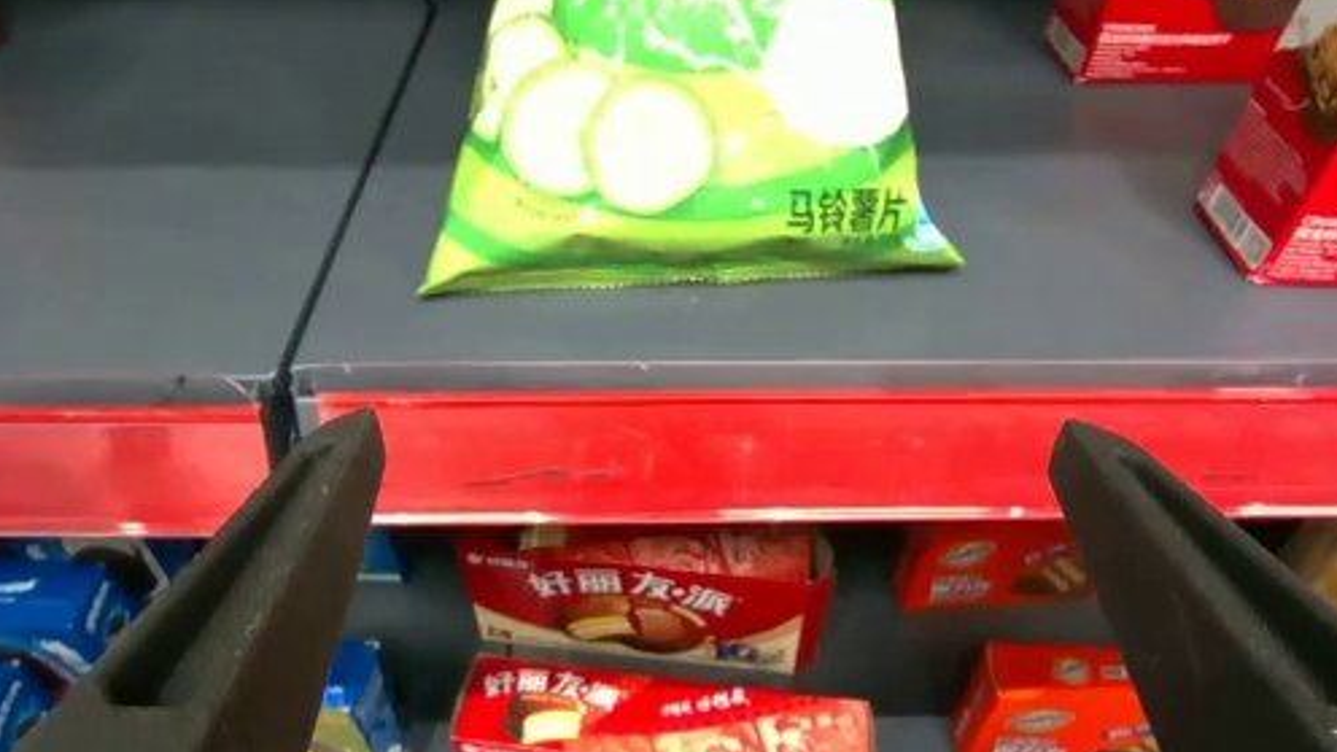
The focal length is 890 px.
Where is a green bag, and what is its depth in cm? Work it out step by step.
Position in the image: (667, 119)
Endpoints: (467, 139), (906, 123)
Span in pixels = sqrt((906 - 467)^2 + (139 - 123)^2) = 439 px
Real span ≈ 13.4 cm
Distance from the camera = focal length * real span / span in pixels = 890 * 13.4 / 439 = 27.2 cm
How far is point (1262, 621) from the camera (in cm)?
8.7
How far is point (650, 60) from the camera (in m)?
0.257
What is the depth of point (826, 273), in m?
0.294
